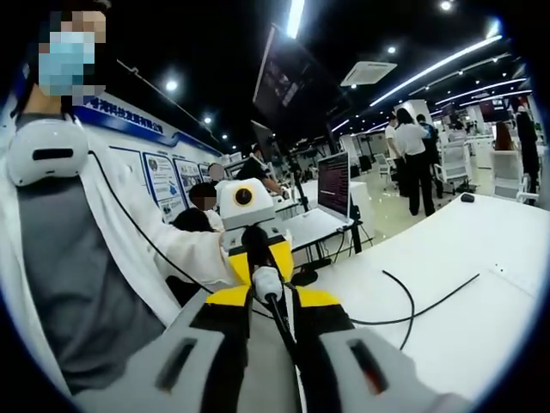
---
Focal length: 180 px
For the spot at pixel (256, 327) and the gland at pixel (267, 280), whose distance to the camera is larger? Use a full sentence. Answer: For the spot at pixel (256, 327) versus the gland at pixel (267, 280), the deeper object is the spot at pixel (256, 327).
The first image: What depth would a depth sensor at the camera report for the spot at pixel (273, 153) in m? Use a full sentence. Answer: Along the camera's viewing axis, the spot at pixel (273, 153) is 1.53 m out.
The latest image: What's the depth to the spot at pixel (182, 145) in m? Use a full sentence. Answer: Relative to the camera, the spot at pixel (182, 145) sits at a depth of 2.80 m.
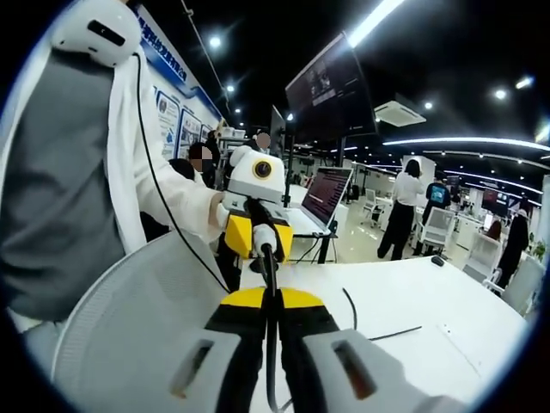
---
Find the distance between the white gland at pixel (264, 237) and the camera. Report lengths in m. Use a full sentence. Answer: The white gland at pixel (264, 237) appears at a camera distance of 0.15 m.
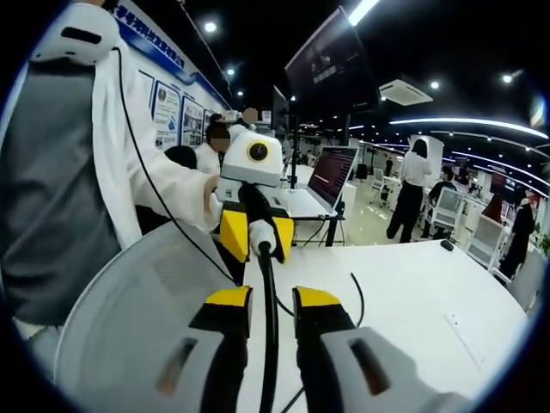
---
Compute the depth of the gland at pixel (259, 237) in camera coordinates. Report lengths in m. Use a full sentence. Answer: The gland at pixel (259, 237) has a depth from the camera of 0.15 m.
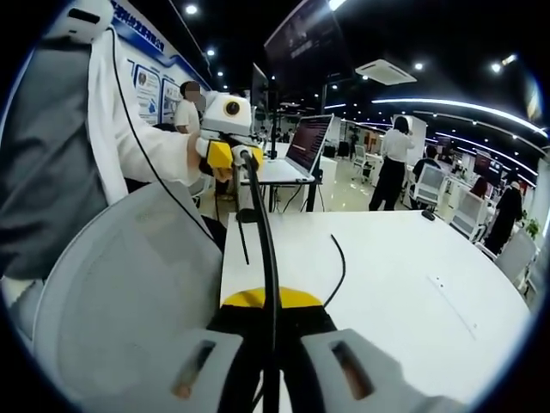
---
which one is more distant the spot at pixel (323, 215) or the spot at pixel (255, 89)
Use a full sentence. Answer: In terms of distance to the camera, between the spot at pixel (323, 215) and the spot at pixel (255, 89) the larger belongs to the spot at pixel (255, 89).
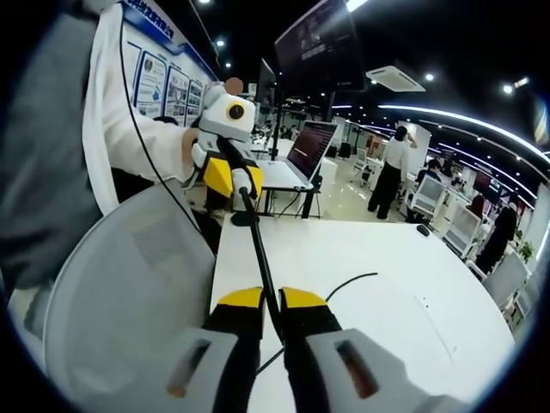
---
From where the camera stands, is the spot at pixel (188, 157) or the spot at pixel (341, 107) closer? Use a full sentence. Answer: Looking at the spot at pixel (188, 157) and the spot at pixel (341, 107), what sits nearer the lens is the spot at pixel (188, 157).
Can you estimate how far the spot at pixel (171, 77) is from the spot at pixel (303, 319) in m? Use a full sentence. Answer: The spot at pixel (303, 319) and the spot at pixel (171, 77) sit about 2.93 m from each other.
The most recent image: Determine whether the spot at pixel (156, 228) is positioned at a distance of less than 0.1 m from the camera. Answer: nope
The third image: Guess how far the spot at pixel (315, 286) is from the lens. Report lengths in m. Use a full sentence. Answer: Relative to the camera, the spot at pixel (315, 286) sits at a depth of 0.47 m.
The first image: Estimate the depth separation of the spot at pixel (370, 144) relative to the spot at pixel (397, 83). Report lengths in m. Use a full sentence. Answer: Behind the spot at pixel (397, 83), at a greater camera distance, sits the spot at pixel (370, 144), by 1.89 m.
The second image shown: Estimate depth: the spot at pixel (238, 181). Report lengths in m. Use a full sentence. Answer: The image puts the spot at pixel (238, 181) at a depth of 0.25 m.
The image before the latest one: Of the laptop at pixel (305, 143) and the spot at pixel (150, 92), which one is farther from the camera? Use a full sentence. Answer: Ranking the spot at pixel (150, 92) and the laptop at pixel (305, 143) by depth, the farther comes out as the spot at pixel (150, 92).
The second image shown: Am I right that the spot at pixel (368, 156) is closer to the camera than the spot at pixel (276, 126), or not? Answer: nope
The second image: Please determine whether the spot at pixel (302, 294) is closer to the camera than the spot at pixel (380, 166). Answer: yep
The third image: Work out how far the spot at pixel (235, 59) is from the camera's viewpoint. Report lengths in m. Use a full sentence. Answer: The distance from the camera to the spot at pixel (235, 59) is 2.50 m.
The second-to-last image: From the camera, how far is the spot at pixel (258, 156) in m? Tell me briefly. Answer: The depth of the spot at pixel (258, 156) is 0.20 m.
